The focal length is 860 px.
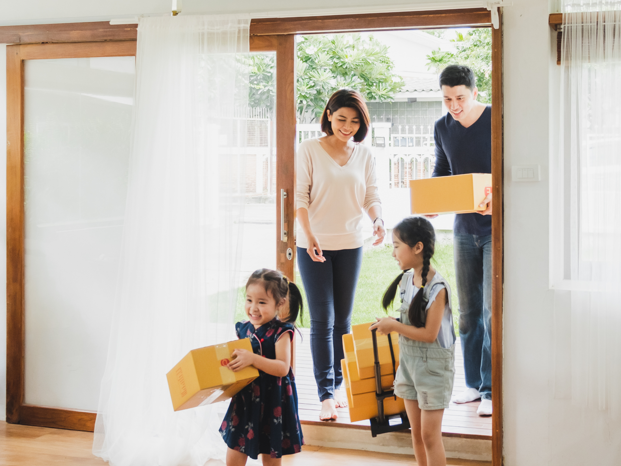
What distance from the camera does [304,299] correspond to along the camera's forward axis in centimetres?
743

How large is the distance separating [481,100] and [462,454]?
4734 millimetres

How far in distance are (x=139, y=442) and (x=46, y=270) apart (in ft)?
3.93

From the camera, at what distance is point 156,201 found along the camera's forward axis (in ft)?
13.8

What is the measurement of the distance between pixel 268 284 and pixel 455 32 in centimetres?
525

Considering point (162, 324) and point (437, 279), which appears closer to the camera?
point (437, 279)

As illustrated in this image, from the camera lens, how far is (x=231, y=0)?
4.22 meters

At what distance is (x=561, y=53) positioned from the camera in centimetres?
361

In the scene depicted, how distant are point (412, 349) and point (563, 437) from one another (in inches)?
38.2

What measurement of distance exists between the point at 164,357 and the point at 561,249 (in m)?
1.91

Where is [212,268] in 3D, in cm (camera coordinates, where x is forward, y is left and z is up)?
(414, 46, -17)

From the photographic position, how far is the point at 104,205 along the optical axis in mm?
4567

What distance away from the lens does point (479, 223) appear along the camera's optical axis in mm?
4228

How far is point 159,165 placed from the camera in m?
4.19

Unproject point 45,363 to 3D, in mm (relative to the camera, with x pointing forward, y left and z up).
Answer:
(4719, 1419, -701)

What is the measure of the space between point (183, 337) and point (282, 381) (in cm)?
109

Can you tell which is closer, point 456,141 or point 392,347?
point 392,347

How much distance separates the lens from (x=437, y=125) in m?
4.32

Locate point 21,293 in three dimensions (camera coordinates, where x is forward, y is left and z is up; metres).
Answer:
(4.74, 1.55, -0.33)

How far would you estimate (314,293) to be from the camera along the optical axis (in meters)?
4.25

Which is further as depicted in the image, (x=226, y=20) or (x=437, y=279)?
(x=226, y=20)
